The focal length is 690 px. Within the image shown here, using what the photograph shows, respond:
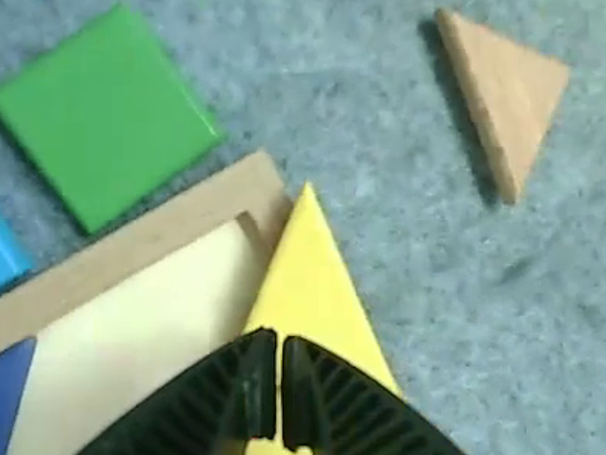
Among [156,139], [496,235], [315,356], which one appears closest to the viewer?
[315,356]

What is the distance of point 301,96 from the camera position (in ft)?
0.52

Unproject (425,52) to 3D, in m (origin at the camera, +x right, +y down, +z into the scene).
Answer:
(0.029, -0.041, 0.162)

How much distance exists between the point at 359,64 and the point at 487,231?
0.167 ft

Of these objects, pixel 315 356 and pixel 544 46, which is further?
pixel 544 46

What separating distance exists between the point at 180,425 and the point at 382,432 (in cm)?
2.9

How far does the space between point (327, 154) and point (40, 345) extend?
7.6 centimetres

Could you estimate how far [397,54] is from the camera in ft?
0.53

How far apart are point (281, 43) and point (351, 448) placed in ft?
0.31

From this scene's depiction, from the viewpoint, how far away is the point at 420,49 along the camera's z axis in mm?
161

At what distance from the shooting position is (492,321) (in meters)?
0.17

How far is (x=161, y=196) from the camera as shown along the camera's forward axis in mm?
155

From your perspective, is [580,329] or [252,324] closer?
[252,324]

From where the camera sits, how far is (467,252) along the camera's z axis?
0.549 feet

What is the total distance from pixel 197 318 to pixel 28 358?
0.118 feet

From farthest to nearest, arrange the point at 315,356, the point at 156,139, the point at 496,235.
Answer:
the point at 496,235, the point at 156,139, the point at 315,356

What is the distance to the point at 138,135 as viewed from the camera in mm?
146

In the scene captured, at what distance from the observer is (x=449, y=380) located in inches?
6.67

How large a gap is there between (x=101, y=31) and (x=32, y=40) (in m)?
0.02

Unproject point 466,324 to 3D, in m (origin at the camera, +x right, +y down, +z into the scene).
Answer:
(0.040, 0.024, 0.169)

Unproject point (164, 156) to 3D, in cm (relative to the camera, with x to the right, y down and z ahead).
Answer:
(-2.9, -1.5, 14.7)

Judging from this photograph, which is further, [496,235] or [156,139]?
[496,235]

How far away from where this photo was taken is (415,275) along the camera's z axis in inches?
6.53
